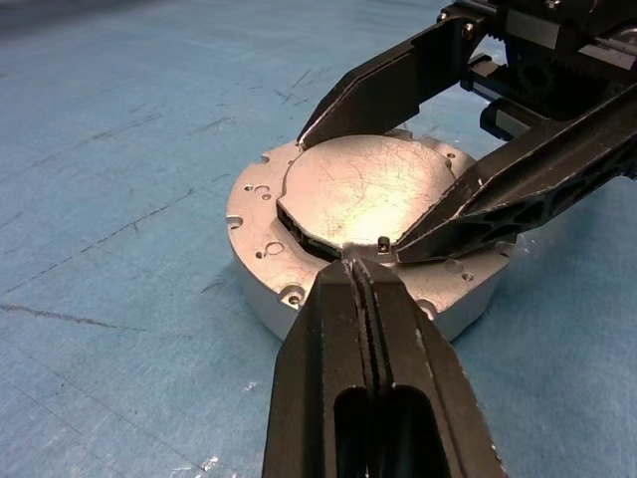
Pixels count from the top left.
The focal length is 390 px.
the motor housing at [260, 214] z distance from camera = 13.0 centimetres
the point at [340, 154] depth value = 13.7 centimetres
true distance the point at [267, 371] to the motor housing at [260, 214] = 5.1 centimetres
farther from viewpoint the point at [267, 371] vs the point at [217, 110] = the point at [217, 110]
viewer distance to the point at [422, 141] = 14.8 centimetres
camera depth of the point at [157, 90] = 28.8 centimetres
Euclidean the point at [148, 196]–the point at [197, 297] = 7.3 centimetres
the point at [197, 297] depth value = 14.7 centimetres
